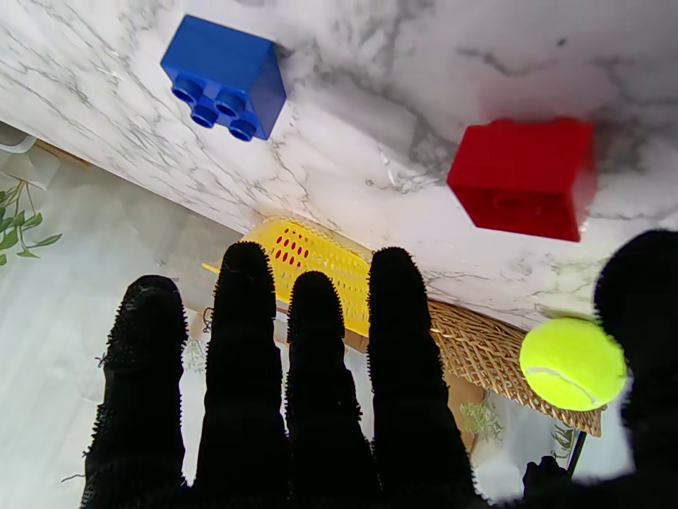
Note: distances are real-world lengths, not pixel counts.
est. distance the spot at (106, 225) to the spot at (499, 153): 0.77 meters.
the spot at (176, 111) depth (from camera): 0.21 meters.
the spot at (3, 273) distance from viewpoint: 0.62 meters.
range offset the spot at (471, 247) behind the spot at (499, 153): 0.12 meters.
